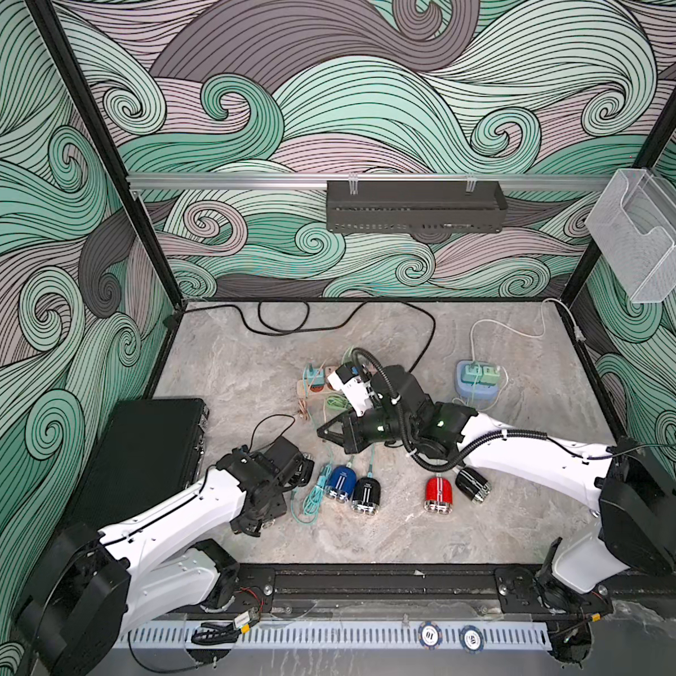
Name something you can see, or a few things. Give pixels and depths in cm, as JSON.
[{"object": "perforated white cable duct", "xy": [395, 635], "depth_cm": 71.3}, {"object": "white power strip cable", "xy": [581, 336], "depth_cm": 118.9}, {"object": "black electric shaver", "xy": [367, 496], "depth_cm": 83.5}, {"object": "black power strip cable", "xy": [286, 317], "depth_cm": 120.3}]
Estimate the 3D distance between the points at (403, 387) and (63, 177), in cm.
77.3
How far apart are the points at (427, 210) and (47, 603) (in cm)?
92.5
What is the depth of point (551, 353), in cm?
111.4
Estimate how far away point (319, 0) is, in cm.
71.9
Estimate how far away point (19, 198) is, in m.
0.70
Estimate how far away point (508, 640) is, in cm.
70.5
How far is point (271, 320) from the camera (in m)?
1.19
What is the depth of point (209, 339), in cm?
114.5
